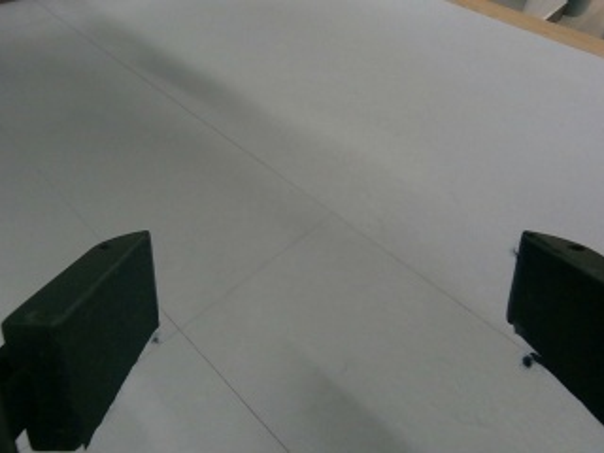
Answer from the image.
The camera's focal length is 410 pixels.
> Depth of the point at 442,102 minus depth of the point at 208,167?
5.7 centimetres
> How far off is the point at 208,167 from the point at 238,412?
13.2 centimetres
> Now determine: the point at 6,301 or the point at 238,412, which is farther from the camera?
the point at 6,301
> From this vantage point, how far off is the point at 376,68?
31.0 centimetres
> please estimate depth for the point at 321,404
14.9 centimetres
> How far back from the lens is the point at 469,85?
30.1 centimetres
